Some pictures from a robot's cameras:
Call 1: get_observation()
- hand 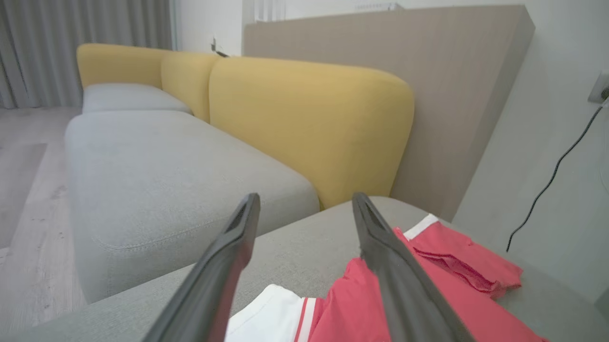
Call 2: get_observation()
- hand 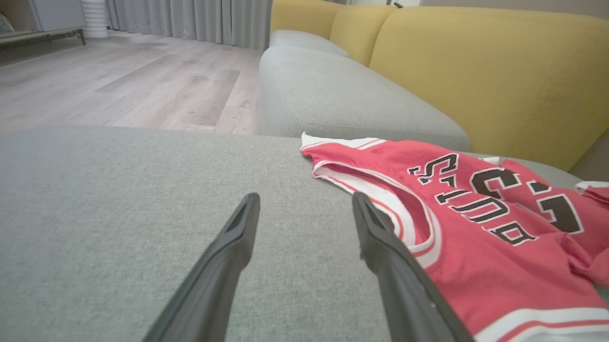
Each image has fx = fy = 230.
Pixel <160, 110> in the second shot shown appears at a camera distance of 1198 millimeters.
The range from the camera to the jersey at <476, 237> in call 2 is 202 millimeters.
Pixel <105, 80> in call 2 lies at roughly 1405 millimeters from the camera.
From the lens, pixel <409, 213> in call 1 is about 585 millimeters away.
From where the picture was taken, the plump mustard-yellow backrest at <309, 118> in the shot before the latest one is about 760 millimeters away.
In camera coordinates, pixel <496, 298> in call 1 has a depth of 323 millimeters.
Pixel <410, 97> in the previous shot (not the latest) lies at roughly 741 millimeters from the camera.
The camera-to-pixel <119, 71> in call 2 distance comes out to 1573 millimeters.
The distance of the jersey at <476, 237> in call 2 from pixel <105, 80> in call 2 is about 1975 millimeters.
